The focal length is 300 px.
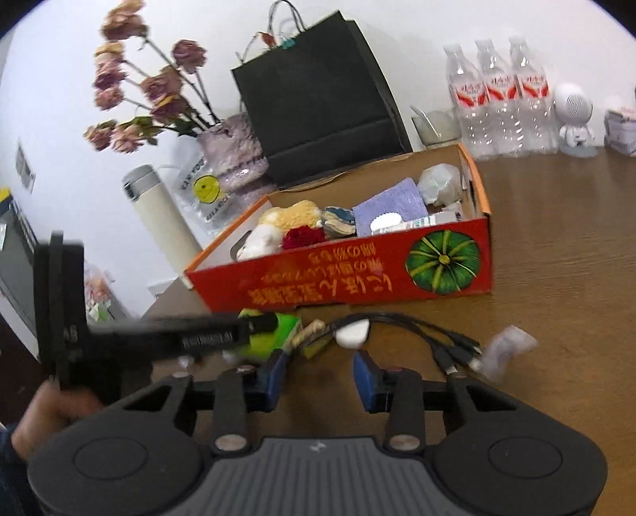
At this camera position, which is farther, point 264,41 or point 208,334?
point 264,41

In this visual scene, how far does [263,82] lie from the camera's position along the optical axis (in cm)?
43.2

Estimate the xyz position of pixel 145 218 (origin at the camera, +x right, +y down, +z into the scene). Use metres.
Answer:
(-0.282, -0.110, 0.412)

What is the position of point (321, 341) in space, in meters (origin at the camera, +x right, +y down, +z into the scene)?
(0.001, 0.045, 0.238)

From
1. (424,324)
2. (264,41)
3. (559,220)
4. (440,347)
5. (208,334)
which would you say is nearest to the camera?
(208,334)

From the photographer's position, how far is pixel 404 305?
0.243 meters

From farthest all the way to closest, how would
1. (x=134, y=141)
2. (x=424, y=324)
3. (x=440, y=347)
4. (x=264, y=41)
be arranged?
(x=134, y=141) > (x=264, y=41) > (x=424, y=324) > (x=440, y=347)

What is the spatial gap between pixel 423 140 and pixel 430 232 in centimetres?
36.3

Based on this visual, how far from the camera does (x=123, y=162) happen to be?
2.599 feet

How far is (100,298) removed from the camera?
1.425 meters

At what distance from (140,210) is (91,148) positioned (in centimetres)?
81.3

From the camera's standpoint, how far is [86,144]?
78.2 cm

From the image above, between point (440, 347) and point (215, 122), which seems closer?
point (440, 347)

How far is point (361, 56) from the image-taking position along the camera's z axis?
34.1 centimetres

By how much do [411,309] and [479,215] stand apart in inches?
3.71

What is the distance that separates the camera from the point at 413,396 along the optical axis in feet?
0.253

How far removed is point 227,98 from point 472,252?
24.37 inches

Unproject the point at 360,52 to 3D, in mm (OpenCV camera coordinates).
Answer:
(62, -351, 338)

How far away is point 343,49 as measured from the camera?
0.345 m

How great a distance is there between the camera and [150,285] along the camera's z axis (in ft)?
4.017

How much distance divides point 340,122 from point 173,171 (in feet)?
1.563

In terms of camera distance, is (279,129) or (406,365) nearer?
(406,365)

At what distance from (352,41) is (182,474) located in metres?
0.500
